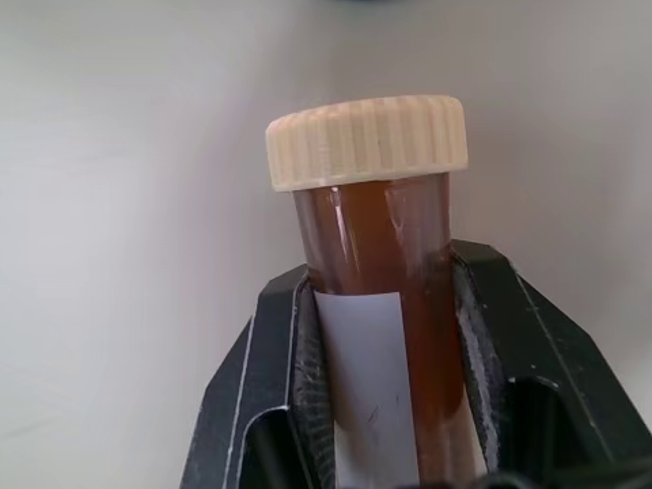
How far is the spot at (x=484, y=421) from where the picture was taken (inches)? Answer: 2.9 in
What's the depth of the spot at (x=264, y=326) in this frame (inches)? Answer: 3.1 in
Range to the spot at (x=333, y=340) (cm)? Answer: 8.4 cm
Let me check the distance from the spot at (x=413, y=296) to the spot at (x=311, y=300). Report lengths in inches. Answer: 0.7 in
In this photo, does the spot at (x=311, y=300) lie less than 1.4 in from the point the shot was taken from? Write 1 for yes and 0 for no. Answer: 0
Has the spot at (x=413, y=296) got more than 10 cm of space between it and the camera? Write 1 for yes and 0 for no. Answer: 0
